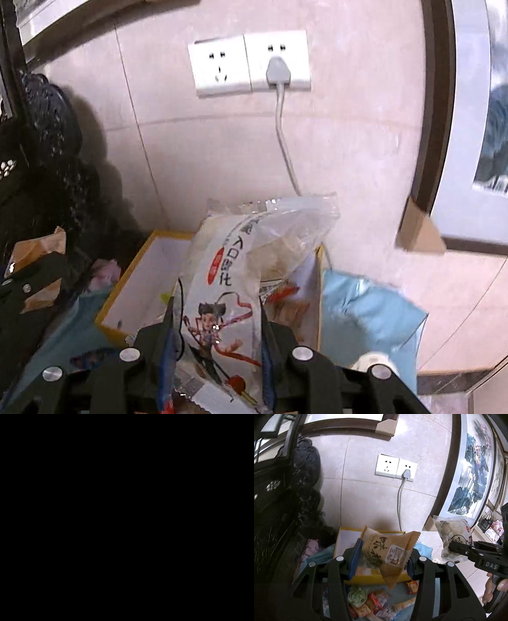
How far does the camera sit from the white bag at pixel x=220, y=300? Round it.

I'd estimate 10 cm.

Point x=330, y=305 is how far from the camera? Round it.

Roughly 46 cm from the viewpoint.

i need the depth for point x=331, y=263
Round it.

It's roughly 51 cm from the lens.

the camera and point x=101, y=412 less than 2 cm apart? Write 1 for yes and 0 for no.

0

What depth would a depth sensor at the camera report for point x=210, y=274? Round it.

The depth is 11 cm.

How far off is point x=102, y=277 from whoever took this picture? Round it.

Close to 53 cm.

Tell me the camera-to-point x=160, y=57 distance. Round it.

Roughly 35 cm from the viewpoint.

